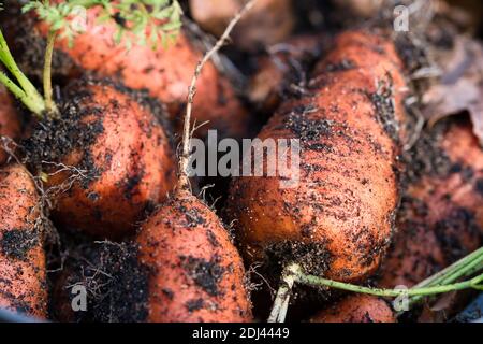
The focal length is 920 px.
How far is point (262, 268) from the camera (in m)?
0.37
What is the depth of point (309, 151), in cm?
36.5
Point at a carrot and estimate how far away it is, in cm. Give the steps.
Position in the image: (332, 167)
Edges: (297, 261), (379, 36)
Span in the image = √((379 − 297)² + (261 − 36)²) = 239 px
Actual span ≈ 9.5 cm
Distance from the camera = focal length × actual span ÷ span in the image = 920 × 9.5 ÷ 239 = 36.6 cm
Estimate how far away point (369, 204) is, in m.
0.36
